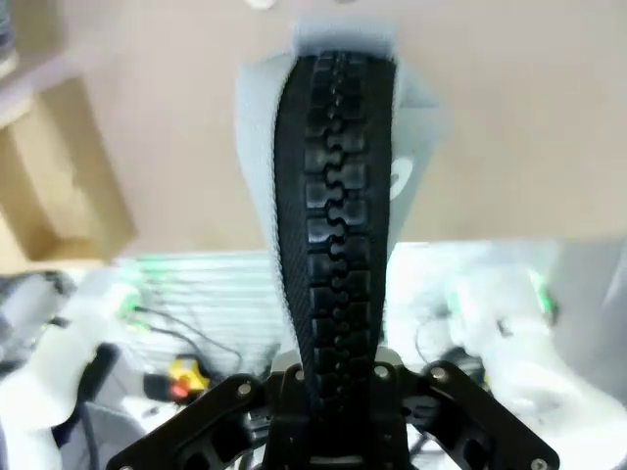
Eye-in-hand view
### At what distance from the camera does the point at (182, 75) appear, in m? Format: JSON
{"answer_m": 0.337}

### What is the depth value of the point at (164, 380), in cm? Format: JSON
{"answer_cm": 92.6}

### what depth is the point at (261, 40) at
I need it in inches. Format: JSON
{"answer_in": 12.2}

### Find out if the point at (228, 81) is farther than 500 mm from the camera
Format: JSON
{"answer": false}

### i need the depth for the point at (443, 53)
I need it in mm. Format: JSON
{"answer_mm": 295}

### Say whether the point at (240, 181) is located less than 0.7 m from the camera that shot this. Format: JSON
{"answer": true}

